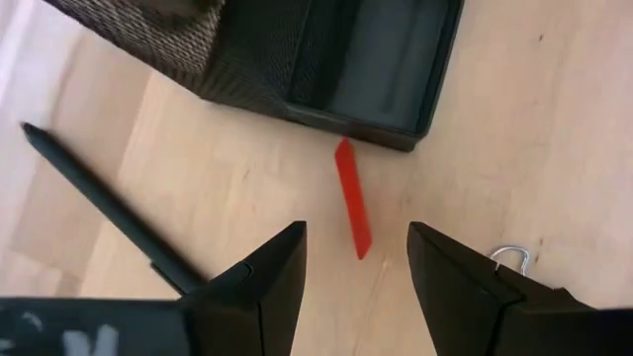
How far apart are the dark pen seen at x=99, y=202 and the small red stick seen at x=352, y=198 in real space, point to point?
roughly 128 mm
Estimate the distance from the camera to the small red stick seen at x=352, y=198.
That's 148 mm.
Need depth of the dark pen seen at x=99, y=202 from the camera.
About 161 mm from the camera.
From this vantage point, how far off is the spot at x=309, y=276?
It's roughly 148 mm from the lens.
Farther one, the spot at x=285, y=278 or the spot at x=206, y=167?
That's the spot at x=206, y=167.
